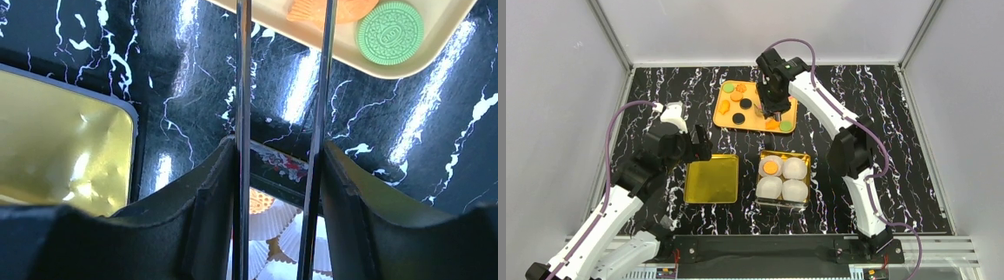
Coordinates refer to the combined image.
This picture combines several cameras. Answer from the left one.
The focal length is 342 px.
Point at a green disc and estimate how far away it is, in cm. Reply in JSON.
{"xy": [391, 31], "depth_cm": 23.1}
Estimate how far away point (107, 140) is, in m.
0.31
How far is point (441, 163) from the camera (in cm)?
28.9
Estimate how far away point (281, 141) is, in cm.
29.5
